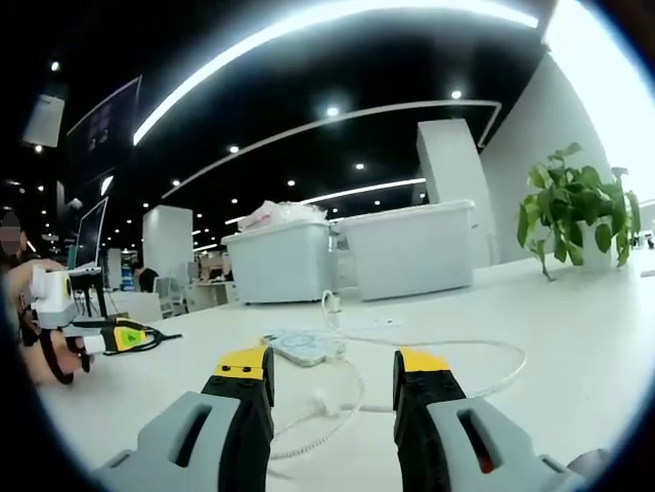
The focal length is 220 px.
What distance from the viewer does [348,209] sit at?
18.043 ft

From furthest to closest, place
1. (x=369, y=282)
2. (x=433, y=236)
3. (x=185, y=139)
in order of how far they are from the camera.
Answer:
1. (x=185, y=139)
2. (x=369, y=282)
3. (x=433, y=236)

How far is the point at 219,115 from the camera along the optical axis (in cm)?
225.9

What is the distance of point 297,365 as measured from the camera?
25.2 cm

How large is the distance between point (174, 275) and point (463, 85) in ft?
20.62

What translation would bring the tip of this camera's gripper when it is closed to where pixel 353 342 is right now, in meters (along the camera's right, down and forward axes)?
(0.010, 0.093, 0.183)

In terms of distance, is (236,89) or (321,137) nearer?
(236,89)

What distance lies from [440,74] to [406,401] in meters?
3.15

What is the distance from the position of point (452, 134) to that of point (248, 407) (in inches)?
132.57

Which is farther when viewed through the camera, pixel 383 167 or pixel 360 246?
pixel 383 167

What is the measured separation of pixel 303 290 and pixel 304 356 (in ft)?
1.53

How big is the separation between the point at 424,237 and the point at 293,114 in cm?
292.0

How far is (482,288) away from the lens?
0.49m

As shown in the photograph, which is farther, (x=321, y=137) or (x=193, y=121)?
(x=321, y=137)

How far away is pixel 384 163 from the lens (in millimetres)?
4398

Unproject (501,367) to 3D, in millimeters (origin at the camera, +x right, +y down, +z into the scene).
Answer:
(161, 119, 144)

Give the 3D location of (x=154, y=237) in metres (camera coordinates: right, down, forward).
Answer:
(-4.140, -0.215, 3.506)

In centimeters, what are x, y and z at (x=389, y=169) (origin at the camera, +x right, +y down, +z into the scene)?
(114.1, -176.9, 465.3)

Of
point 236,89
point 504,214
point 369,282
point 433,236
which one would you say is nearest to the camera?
point 433,236

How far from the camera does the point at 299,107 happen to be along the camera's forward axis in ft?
8.22

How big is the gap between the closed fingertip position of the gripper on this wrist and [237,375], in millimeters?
78

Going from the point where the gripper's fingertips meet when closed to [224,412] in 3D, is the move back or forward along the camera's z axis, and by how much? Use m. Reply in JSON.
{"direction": "back", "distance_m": 0.081}

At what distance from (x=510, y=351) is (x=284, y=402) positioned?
24.6 centimetres

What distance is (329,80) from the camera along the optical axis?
208.1 cm

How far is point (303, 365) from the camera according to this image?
0.25m

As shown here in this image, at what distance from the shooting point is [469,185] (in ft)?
7.85

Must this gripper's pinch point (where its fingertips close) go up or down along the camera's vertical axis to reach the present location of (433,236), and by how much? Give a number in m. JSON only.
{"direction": "up", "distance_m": 0.085}
